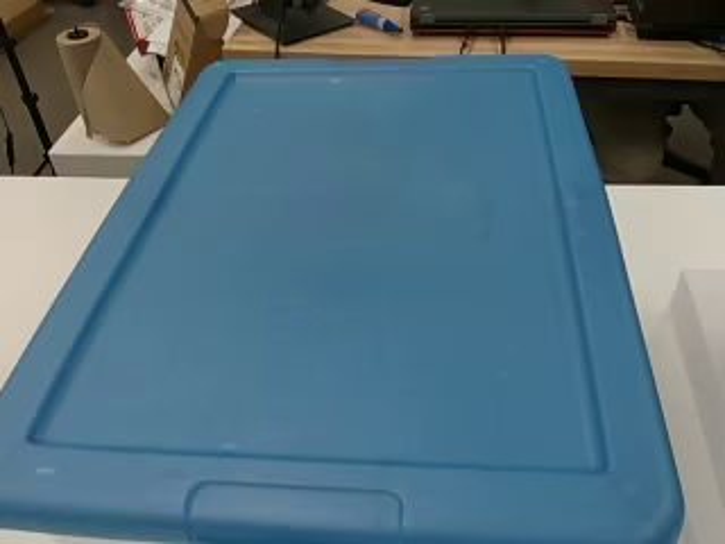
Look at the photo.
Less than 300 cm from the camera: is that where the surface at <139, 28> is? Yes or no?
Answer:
Yes
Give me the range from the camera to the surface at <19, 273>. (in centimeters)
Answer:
Depth: 68 cm.
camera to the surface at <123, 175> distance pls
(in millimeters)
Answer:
The depth is 1410 mm.
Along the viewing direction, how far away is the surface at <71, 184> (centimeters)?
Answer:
Approximately 78 cm.
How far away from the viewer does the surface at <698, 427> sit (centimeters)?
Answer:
Close to 53 cm.
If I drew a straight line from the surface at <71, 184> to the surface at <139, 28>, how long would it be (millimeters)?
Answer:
It's about 882 mm.
